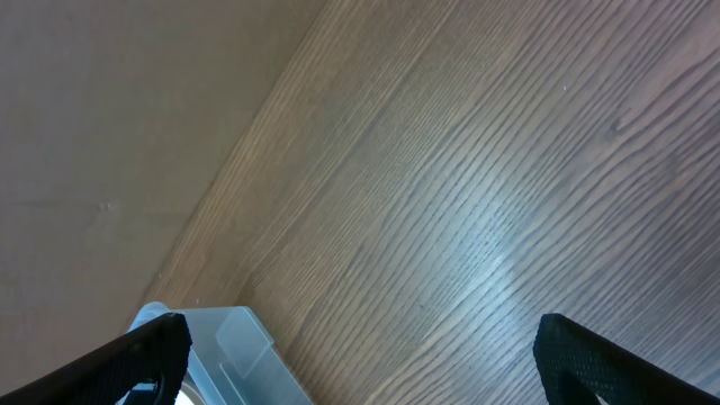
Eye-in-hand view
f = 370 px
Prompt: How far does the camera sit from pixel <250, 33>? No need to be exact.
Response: Approximately 45 centimetres.

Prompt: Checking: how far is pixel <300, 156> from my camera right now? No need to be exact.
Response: Approximately 48 centimetres.

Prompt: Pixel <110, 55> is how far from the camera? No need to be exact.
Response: Approximately 36 centimetres.

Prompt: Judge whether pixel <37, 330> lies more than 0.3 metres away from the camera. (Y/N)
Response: Y.

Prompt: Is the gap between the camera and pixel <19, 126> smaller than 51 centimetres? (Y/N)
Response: Y.

